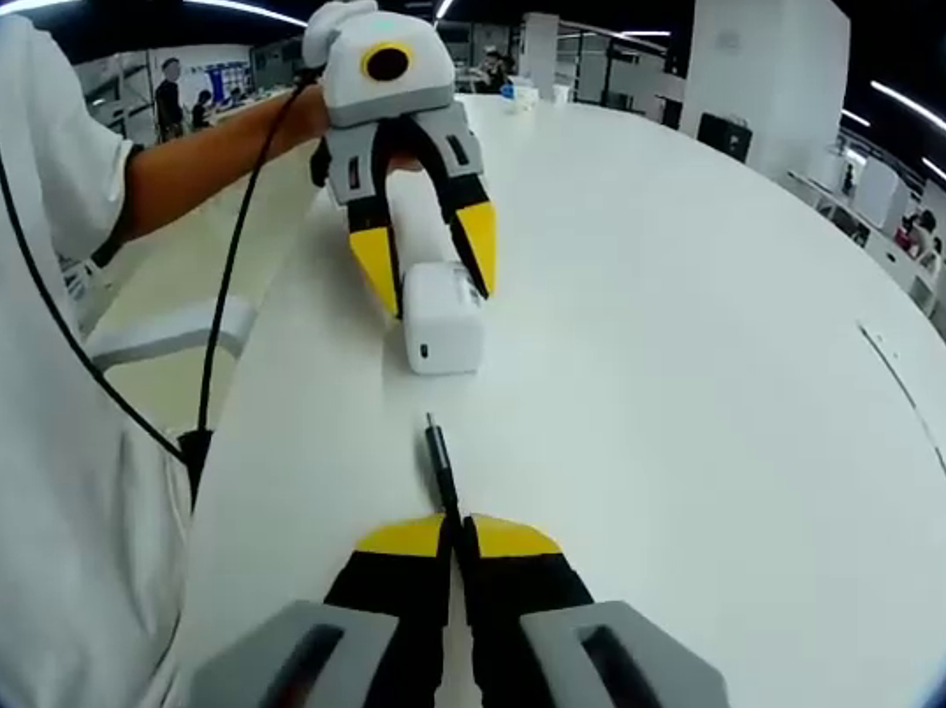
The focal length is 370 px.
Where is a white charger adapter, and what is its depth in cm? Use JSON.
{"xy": [442, 301], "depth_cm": 16.7}
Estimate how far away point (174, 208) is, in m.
0.26
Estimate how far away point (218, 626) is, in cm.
9.0
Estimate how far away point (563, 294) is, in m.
0.24
